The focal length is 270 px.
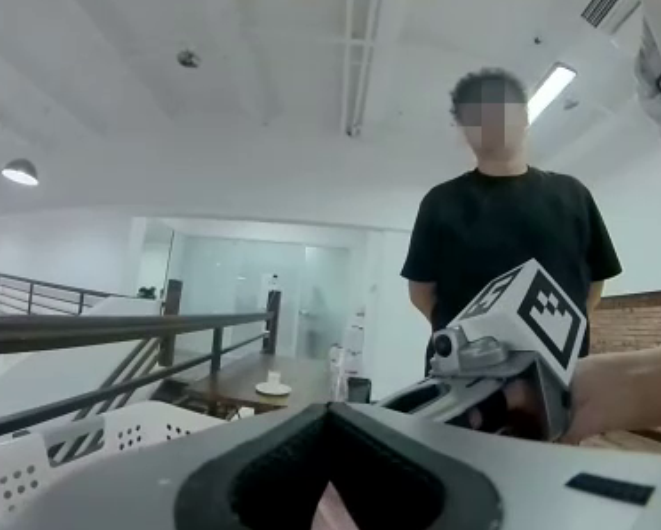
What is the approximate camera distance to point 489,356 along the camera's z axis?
0.159 m

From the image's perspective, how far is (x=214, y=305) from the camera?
177.78 inches

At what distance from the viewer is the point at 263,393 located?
119.9 cm

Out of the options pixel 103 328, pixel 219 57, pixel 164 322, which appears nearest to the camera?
pixel 103 328

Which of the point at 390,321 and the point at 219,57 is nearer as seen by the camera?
the point at 219,57

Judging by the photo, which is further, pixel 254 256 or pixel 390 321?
pixel 254 256

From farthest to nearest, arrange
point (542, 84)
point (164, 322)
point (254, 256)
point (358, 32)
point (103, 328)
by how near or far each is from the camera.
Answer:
point (254, 256) → point (358, 32) → point (542, 84) → point (164, 322) → point (103, 328)

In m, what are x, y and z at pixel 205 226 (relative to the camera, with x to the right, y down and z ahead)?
(-2.234, -0.686, 4.485)

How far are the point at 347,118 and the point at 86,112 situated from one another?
3735mm

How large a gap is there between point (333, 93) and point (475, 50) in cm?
157.3

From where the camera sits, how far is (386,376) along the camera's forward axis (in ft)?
10.922

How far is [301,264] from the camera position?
466.4 centimetres

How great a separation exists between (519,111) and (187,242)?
16.710 feet

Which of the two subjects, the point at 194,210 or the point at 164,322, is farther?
the point at 194,210

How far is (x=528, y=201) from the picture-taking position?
614mm

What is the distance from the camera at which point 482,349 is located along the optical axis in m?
0.167

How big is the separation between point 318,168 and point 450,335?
332.4 cm

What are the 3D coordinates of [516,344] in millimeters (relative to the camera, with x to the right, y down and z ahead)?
(118, 50, 149)

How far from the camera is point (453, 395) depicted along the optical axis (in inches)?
6.20

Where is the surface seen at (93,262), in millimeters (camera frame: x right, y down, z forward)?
(-3623, -40, 3276)

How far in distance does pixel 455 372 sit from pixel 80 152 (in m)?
5.331

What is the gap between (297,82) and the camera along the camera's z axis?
2.696 metres

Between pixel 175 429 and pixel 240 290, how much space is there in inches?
177.01
